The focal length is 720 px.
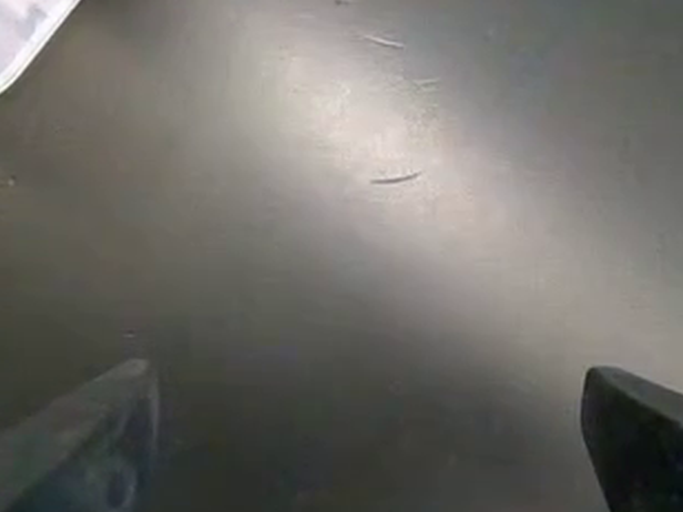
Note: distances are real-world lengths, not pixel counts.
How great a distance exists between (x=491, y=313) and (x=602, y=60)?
0.08 meters

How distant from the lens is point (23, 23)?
19.4cm

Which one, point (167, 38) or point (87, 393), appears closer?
point (87, 393)

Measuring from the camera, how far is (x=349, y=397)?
7.58 inches

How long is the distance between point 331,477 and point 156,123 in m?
0.11

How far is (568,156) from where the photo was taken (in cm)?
19.8

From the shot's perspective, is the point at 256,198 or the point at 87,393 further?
the point at 256,198

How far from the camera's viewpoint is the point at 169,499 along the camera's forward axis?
191 millimetres

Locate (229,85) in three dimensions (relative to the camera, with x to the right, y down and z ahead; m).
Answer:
(-0.032, -0.048, 0.204)

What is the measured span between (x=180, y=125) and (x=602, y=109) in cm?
11.6

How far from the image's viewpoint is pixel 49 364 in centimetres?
19.6

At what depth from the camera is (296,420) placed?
19.2 cm

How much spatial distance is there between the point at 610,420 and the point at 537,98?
0.12 m

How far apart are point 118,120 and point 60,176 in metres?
0.02

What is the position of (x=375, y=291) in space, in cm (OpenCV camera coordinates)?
(0.9, 1.0, 19.6)

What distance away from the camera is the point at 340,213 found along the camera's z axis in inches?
7.81

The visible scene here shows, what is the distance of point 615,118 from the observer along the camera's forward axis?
198mm

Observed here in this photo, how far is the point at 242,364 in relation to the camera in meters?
0.20

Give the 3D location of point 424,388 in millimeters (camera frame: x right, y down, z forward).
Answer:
(22, 35, 192)

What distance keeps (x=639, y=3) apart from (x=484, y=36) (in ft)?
0.14
